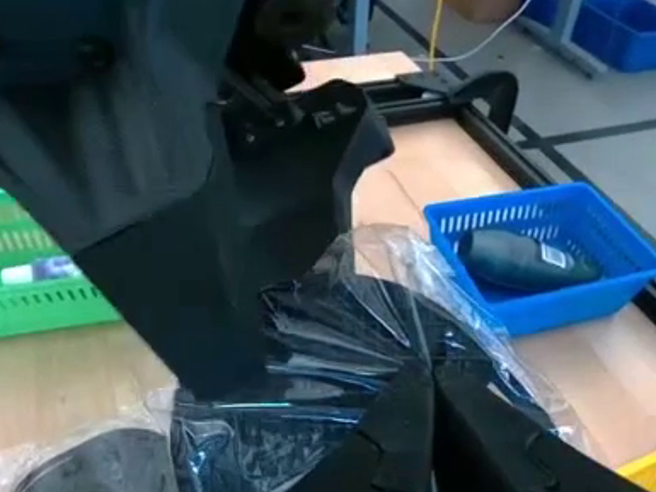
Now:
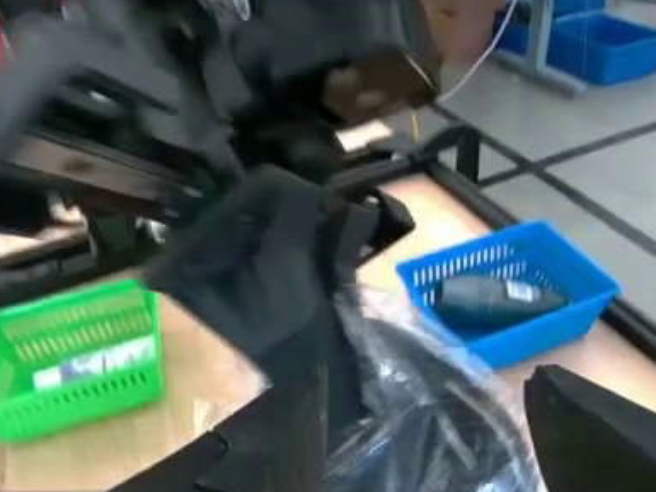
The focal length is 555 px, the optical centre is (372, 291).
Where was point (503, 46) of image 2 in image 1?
[529, 13]
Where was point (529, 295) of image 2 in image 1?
[562, 261]
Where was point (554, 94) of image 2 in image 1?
[574, 72]
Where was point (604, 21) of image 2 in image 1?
[636, 4]
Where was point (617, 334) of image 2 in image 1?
[649, 319]
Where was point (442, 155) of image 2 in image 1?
[475, 103]
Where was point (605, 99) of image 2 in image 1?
[625, 86]
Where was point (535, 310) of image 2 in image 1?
[568, 279]
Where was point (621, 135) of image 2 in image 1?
[635, 124]
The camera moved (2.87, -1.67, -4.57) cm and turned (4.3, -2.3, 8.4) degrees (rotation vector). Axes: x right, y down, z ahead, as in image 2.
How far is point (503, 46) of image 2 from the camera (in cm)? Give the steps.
Same point in image 1: (529, 13)
Lens distortion: small
With the camera's turn undone = (529, 13) rotated by (-4.3, 2.3, -8.4) degrees = (509, 40)
Disparity in x = 509 - 503 = 6 px, too small to triangulate
Estimated depth: about 327.2 cm
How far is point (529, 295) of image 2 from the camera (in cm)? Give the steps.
Same point in image 1: (562, 261)
Lens distortion: small
With the camera's turn undone = (562, 261) rotated by (-4.3, 2.3, -8.4) degrees = (583, 273)
Disparity in x = 583 - 529 = 54 px
Pixels from centre = 583 - 372 = 211 px
Depth = (focal length * move right - pixels from centre * move ahead) / disparity = (555 * 2.87 - 211 * (-4.57)) / 54 = (1592.85 - (-964.27)) / 54 = 2557.12 / 54 = 47.4 cm
